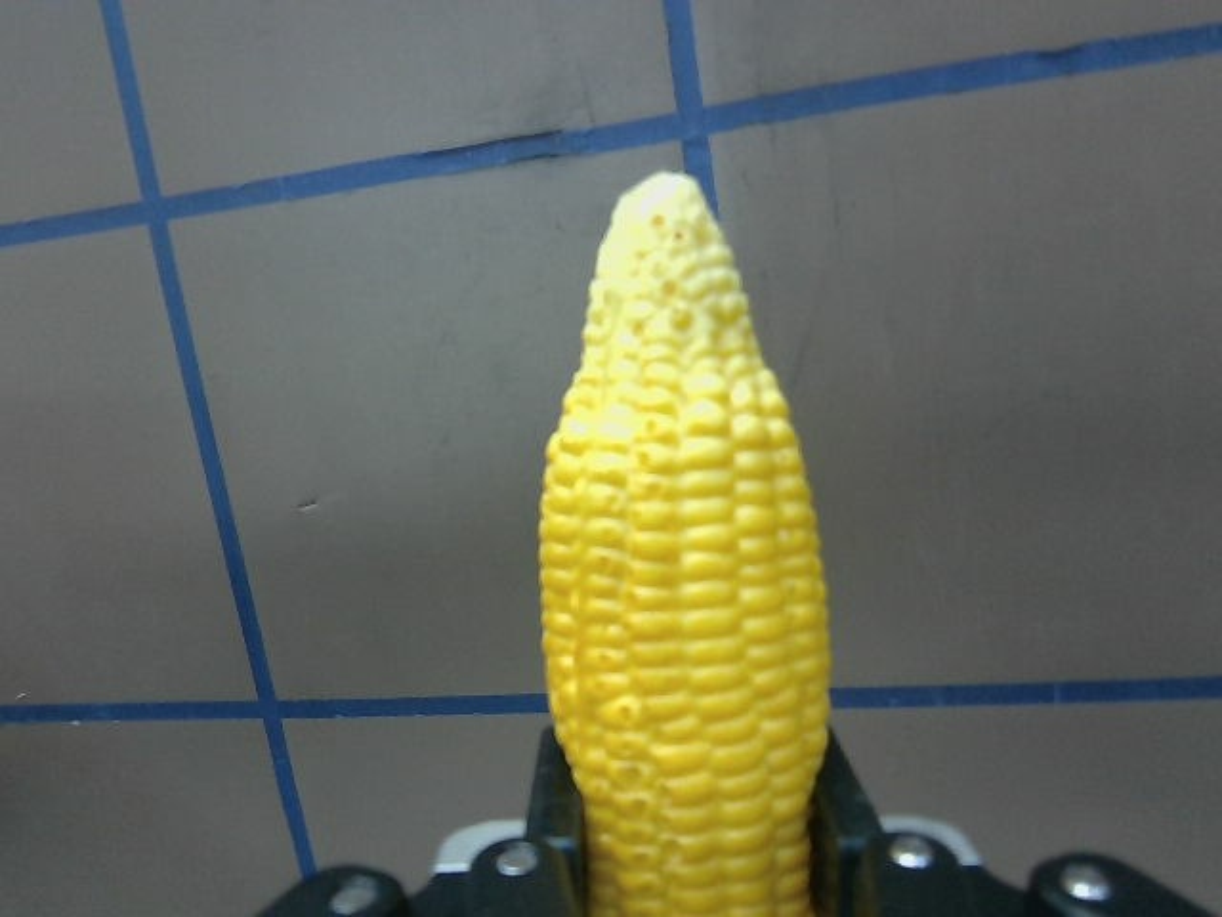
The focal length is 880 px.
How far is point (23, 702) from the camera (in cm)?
46.6
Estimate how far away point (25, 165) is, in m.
0.395
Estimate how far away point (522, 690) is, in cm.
40.5
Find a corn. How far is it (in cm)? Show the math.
Pixel: (680, 574)
Edges: (540, 556), (817, 539)
Apparent size = √((817 - 540)² + (556 - 539)²) = 278 px
Physical size ≈ 4.1 cm
Depth = focal length · physical size / apparent size = 880 · 4.1 / 278 = 13.0 cm
